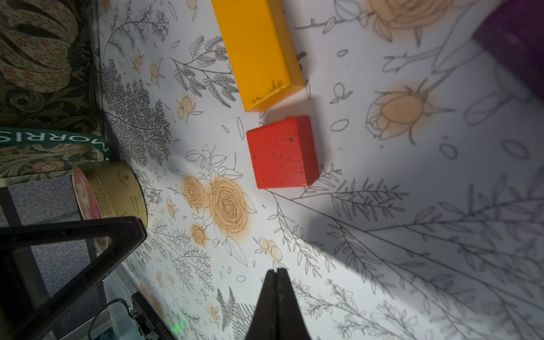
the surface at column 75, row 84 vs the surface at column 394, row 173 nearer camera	the surface at column 394, row 173
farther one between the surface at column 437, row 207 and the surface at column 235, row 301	the surface at column 235, row 301
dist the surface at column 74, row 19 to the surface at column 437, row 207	320 mm
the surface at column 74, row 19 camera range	186 mm
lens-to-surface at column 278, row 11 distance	86 mm
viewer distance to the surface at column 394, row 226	85 mm
